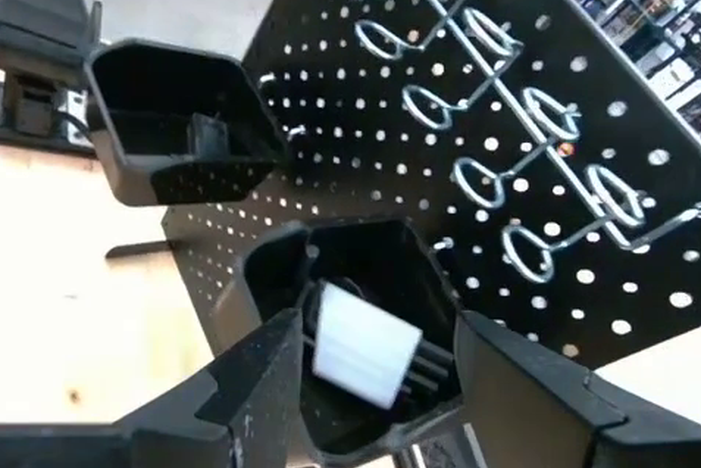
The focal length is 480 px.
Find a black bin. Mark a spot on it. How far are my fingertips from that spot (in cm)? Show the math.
Where the fingertips would meet: at (383, 325), depth ≈ 10.9 cm
Black bin: at (153, 124), depth ≈ 36.4 cm
Forward = object depth - fingertip depth = 36.4 - 10.9 = 25.5 cm
Right of the fingertips ≈ -15.3 cm
Down from the fingertips ≈ -11.1 cm
Straight-line distance = √(forward² + right² + down²) = √(25.5² + (-15.3)² + (-11.1)²) = 31.7 cm
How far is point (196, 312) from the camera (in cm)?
50.0
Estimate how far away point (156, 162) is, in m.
0.307
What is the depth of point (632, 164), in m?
0.206
